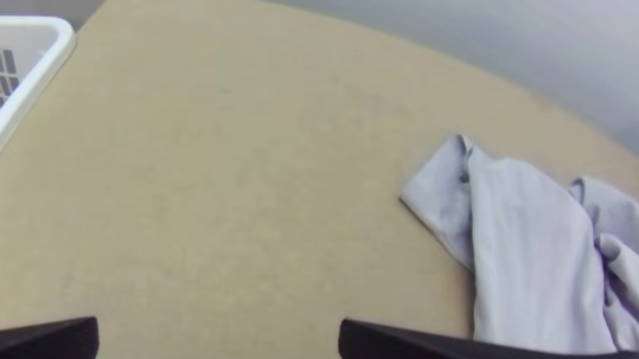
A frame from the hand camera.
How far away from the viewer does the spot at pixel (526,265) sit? The depth is 11.5 in.
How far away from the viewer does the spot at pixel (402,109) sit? The depth is 16.2 in.
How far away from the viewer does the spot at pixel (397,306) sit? The depth is 10.9 in.
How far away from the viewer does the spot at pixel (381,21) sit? The depth is 24.2 in.
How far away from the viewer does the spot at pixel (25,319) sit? The depth is 7.7 in.
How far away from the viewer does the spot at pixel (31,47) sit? The depth is 14.5 in.
